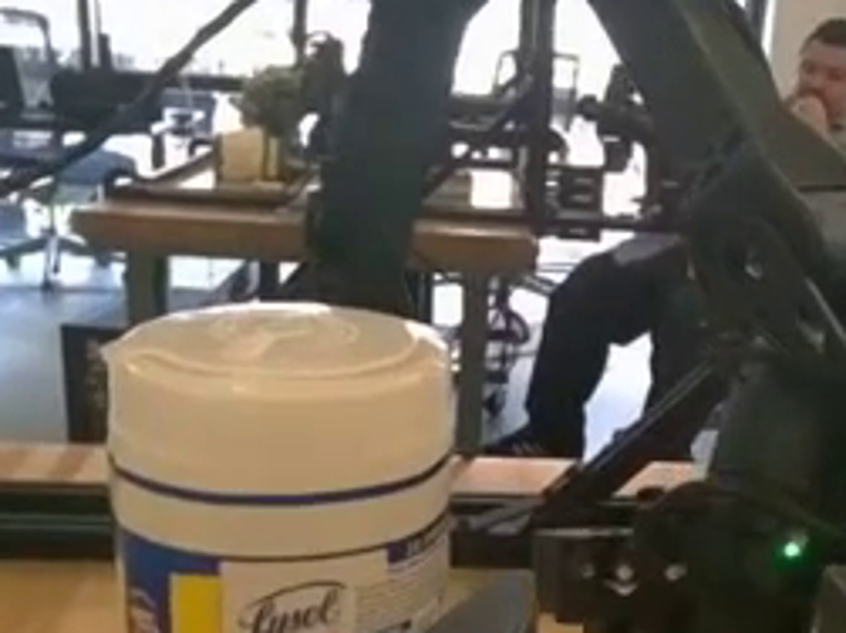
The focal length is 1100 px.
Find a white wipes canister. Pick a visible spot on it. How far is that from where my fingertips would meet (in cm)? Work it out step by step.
Where the fingertips would meet: at (691, 595), depth ≈ 11.0 cm
White wipes canister: at (281, 398), depth ≈ 30.6 cm
Ahead = object depth − fingertip depth = 30.6 − 11.0 = 19.6 cm
Right of the fingertips ≈ -9.7 cm
Down from the fingertips ≈ -2.1 cm
Straight-line distance = √(ahead² + right² + down²) = √(19.6² + (-9.7)² + (-2.1)²) = 22.0 cm
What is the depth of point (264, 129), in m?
2.195
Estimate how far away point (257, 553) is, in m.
0.314
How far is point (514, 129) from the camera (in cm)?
234.7
